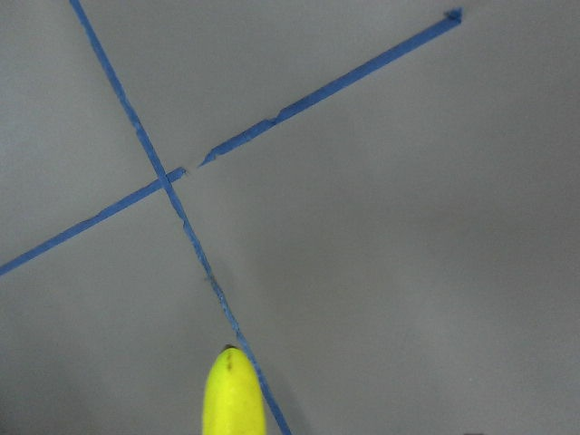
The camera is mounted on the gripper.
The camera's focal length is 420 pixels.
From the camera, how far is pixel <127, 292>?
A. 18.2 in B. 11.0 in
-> A
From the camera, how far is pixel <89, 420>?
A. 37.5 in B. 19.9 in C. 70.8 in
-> B
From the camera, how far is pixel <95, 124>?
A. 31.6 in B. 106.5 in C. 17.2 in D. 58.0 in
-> C
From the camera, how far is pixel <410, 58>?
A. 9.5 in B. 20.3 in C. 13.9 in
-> C
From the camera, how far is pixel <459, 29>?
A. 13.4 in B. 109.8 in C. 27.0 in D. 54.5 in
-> A
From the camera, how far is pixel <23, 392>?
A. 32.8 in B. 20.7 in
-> B
